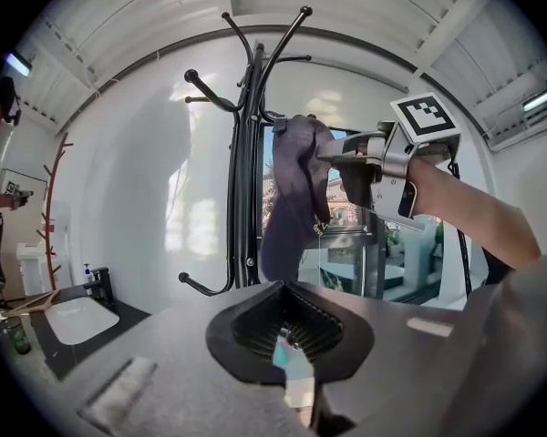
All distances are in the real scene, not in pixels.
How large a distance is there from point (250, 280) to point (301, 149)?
20.1 cm

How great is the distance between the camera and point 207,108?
0.51 m

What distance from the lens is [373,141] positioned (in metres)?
0.13

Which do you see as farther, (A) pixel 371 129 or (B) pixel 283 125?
(A) pixel 371 129

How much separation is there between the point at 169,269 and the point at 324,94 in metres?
1.32

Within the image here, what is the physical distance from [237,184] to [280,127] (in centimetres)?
11.7

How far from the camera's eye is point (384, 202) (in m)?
0.13

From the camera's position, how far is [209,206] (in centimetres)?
47.2

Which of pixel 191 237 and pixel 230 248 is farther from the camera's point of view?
pixel 191 237

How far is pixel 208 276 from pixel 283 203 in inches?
17.47

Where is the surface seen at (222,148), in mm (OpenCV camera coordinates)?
(-200, -272, 489)

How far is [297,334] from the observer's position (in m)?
0.09

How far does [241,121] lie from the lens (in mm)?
217

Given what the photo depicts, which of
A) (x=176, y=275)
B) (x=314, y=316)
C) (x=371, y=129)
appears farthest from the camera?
(x=371, y=129)

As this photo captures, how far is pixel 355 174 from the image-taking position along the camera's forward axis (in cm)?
17.7

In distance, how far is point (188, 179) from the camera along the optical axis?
0.48 meters

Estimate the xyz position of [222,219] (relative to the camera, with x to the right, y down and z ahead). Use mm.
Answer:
(-177, 5, 469)

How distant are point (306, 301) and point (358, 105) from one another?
1.22 metres

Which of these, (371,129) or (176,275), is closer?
(176,275)

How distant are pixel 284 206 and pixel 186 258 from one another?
1.556ft

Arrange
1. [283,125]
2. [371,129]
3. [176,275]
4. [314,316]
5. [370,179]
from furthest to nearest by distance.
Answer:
[371,129]
[176,275]
[283,125]
[370,179]
[314,316]

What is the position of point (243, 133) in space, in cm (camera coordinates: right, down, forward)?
(-5.2, -14.6, 21.1)

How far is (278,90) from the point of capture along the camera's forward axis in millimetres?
716
